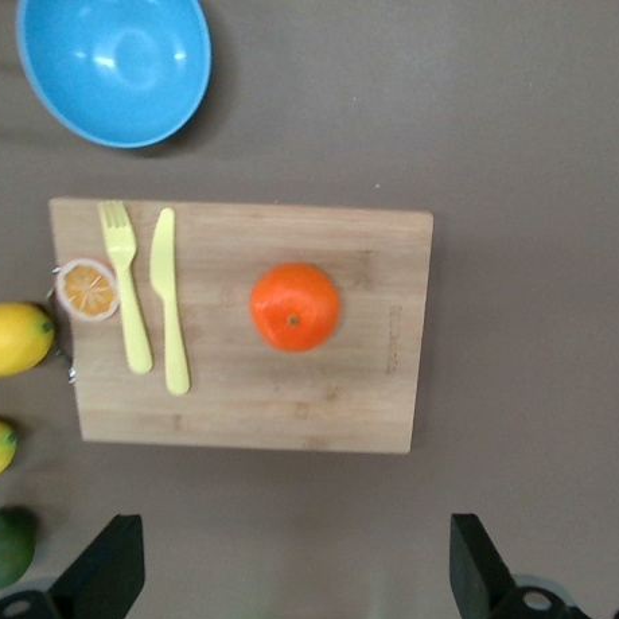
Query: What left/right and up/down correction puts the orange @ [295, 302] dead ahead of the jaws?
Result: Jog 19mm left and 61mm up.
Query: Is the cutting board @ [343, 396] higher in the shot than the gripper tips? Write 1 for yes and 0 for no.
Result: 1.
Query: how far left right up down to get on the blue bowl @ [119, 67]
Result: Roughly 160mm left and 248mm up.
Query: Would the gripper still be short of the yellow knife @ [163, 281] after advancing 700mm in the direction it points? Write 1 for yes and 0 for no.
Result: 0
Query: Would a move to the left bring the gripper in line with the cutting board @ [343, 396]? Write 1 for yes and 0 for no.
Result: 0
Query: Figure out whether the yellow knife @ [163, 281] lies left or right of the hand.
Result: The answer is left.
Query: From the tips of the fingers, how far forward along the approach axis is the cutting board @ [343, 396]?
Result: About 340mm along the axis.
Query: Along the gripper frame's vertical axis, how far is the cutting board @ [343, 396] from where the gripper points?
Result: Move 33mm down.
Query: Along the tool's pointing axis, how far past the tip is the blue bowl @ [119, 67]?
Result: 271mm in the pointing direction.
